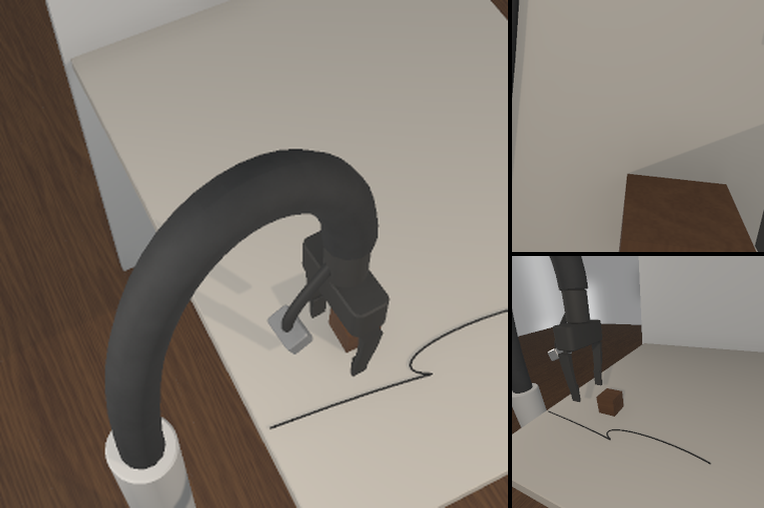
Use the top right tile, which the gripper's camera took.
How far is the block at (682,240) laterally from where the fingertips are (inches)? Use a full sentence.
The lateral shift required before the jaws line up with the block at (682,240) is 1.0 in right.

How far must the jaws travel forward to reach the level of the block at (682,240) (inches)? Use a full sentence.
The fingertips would draw level with the block at (682,240) after a forward move of 0.5 in.

